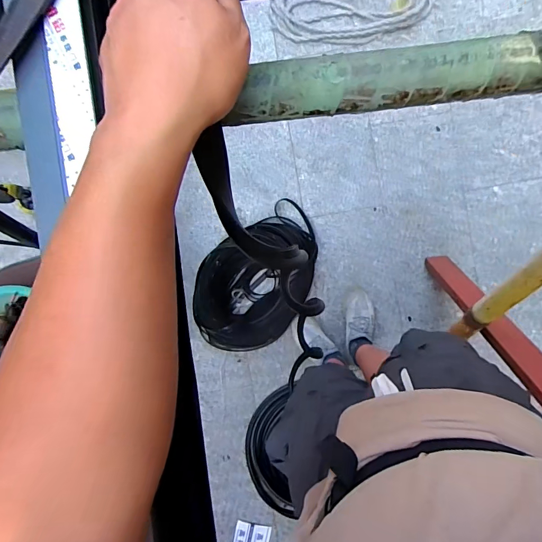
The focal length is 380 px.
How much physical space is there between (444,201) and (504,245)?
0.265m

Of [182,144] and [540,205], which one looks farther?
[540,205]

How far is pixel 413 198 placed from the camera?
1.385 metres

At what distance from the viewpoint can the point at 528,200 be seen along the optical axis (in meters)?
1.372

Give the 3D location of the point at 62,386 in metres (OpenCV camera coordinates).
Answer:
(-0.103, 0.057, 0.187)

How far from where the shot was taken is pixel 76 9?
0.835 ft

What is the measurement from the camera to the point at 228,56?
23.3cm

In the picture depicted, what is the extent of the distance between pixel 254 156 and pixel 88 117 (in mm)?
1204

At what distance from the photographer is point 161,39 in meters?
0.215

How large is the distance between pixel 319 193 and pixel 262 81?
1097 mm

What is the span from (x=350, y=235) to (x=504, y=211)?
55.7 centimetres

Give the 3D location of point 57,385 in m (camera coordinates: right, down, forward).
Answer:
(-0.105, 0.056, 0.187)

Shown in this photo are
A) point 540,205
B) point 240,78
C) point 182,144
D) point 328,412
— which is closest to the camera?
point 182,144

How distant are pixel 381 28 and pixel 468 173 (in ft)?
2.018

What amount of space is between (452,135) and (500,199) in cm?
28.8

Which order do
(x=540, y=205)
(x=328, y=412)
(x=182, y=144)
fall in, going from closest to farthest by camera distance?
(x=182, y=144) < (x=328, y=412) < (x=540, y=205)

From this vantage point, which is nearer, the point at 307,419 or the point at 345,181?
the point at 307,419

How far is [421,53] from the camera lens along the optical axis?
32.6 centimetres

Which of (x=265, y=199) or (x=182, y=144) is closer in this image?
(x=182, y=144)

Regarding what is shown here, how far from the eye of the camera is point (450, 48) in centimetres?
32.6

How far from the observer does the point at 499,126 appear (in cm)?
136.4

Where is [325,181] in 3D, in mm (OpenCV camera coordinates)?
(200, -329, 1401)

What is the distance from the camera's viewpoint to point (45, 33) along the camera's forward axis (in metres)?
0.256
